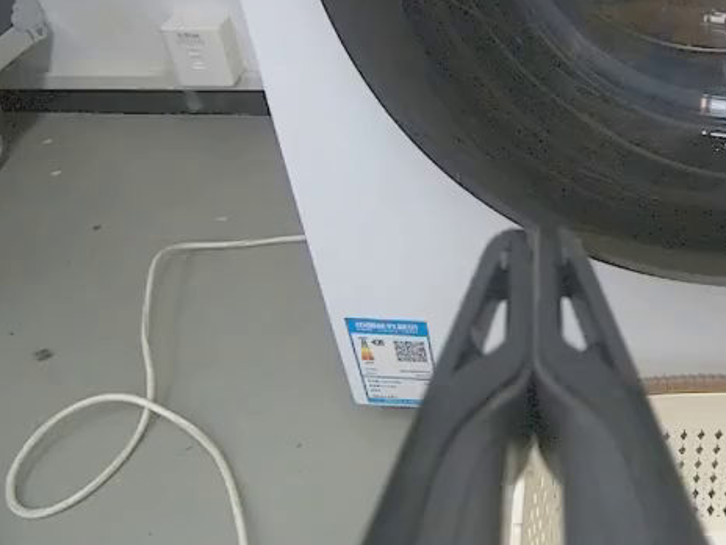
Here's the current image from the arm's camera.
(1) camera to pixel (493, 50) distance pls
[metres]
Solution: 0.430 metres.
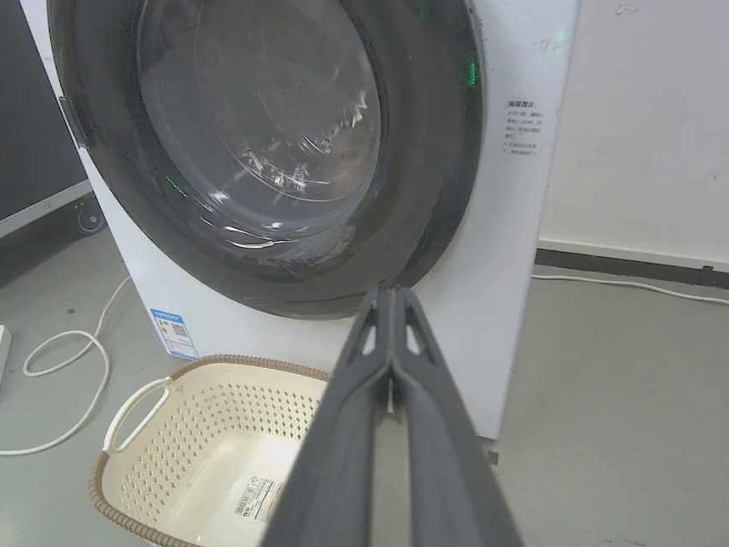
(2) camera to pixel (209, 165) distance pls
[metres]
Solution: 0.551 metres.
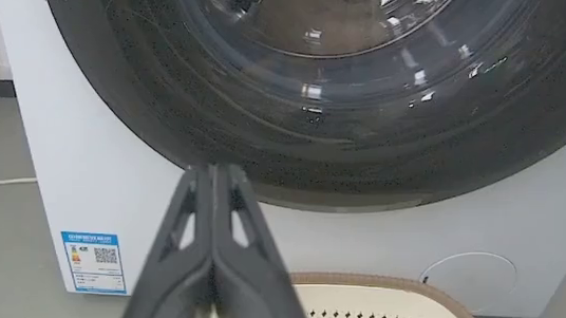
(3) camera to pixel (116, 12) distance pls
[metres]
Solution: 0.406 metres.
